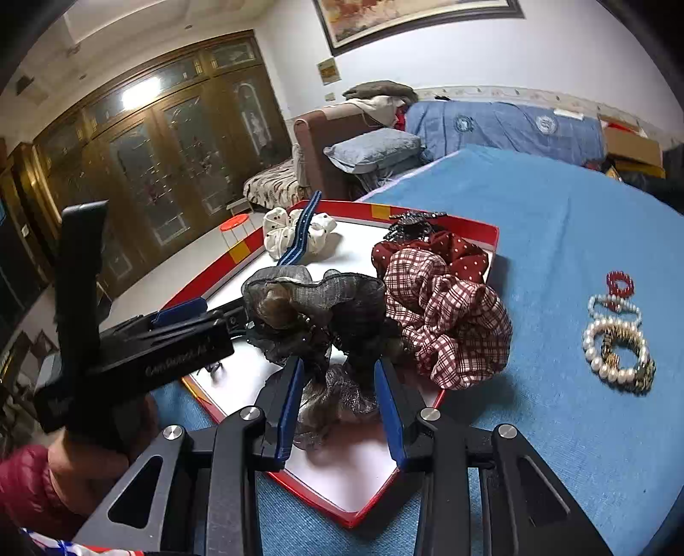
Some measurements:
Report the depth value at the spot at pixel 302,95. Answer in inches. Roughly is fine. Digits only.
100
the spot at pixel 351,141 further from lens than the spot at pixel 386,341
Yes
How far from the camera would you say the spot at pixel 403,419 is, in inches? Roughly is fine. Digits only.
3
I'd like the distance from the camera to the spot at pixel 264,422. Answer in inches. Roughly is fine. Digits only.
3
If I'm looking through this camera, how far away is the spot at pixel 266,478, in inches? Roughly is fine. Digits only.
5
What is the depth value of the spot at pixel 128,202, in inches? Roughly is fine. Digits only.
91
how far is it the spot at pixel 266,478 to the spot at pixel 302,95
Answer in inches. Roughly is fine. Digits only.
140
